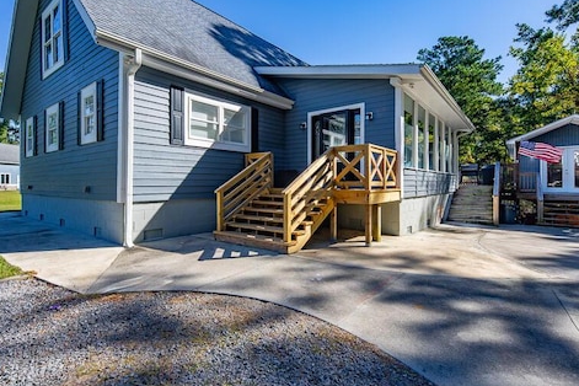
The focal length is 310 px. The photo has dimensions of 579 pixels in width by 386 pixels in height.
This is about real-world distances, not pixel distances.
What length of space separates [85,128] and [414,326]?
27.3ft

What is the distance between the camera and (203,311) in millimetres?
3174

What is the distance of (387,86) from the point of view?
755 centimetres

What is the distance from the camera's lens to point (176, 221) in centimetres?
719

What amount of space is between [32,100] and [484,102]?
84.2 feet

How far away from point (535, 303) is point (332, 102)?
6496 mm

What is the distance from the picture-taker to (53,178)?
9.27 m

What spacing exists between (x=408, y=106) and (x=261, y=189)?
454 centimetres

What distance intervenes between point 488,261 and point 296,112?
623 centimetres

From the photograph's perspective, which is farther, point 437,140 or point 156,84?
point 437,140

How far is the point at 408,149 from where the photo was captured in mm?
8381

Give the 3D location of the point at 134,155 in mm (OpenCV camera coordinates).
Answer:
(-3140, -788, 6341)

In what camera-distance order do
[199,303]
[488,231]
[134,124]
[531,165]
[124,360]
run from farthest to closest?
[531,165] → [488,231] → [134,124] → [199,303] → [124,360]

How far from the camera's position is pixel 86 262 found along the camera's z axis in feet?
16.9

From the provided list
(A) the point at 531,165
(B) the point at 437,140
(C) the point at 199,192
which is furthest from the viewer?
(A) the point at 531,165

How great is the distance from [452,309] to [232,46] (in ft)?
31.3

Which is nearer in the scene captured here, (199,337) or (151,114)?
(199,337)

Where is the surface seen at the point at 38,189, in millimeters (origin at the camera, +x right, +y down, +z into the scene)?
(-8111, -143, 10213)

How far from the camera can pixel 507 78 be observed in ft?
72.1

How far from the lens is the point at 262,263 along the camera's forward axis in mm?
4900

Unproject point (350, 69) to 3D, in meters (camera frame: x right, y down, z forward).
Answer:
(1.54, -3.10, 7.56)

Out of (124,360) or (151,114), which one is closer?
(124,360)

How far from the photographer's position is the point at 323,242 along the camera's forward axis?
260 inches
